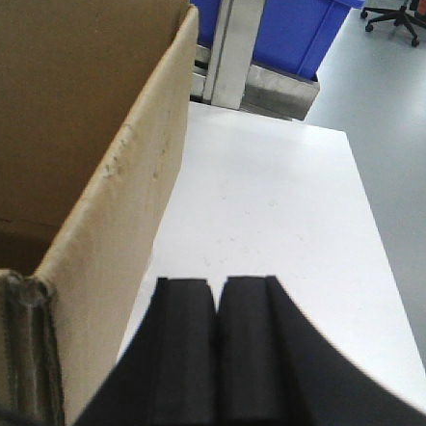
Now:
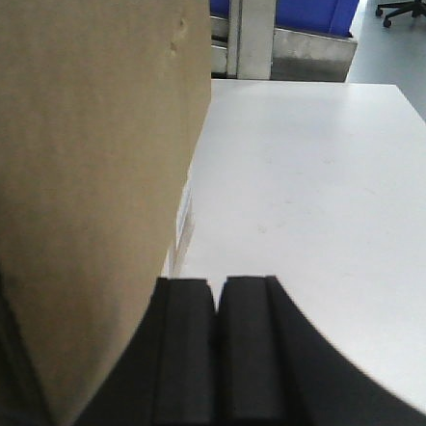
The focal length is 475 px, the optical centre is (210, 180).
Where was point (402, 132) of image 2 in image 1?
[339, 183]
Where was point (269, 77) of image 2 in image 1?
[238, 107]
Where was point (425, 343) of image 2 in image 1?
hidden
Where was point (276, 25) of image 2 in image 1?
[252, 62]
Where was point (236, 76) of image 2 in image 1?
[210, 102]
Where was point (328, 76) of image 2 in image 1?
[291, 110]
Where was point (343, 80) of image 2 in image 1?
[303, 117]
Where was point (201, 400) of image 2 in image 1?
on the gripper
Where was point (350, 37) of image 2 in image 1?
[315, 81]
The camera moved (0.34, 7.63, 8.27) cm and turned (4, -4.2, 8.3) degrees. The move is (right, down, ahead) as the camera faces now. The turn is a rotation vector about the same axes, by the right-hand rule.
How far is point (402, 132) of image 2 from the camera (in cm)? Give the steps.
Match in image 1: (339, 183)
Lens distortion: small
Corrected for the turn = (339, 183) rotated by (-4, 4.2, -8.3) degrees = (379, 195)
Parallax in y = 195 - 132 = 63 px
Pixels from centre = 195 - 180 = 15 px
Depth = (focal length * move down - pixels from centre * move ahead) / parallax = (475 * 7.63 - 15 * 8.27) / 63 = (3624.25 - 124.05) / 63 = 3500.2 / 63 = 55.6 cm
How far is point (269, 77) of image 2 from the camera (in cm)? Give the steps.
Match in image 1: (238, 107)
Lens distortion: small
Corrected for the turn = (238, 107) rotated by (-4, 4.2, -8.3) degrees = (264, 134)
Parallax in y = 134 - 77 = 57 px
Pixels from centre = 134 - 180 = -46 px
Depth = (focal length * move down - pixels from centre * move ahead) / parallax = (475 * 7.63 - (-46) * 8.27) / 57 = (3624.25 - (-380.42)) / 57 = 4004.67 / 57 = 70.3 cm
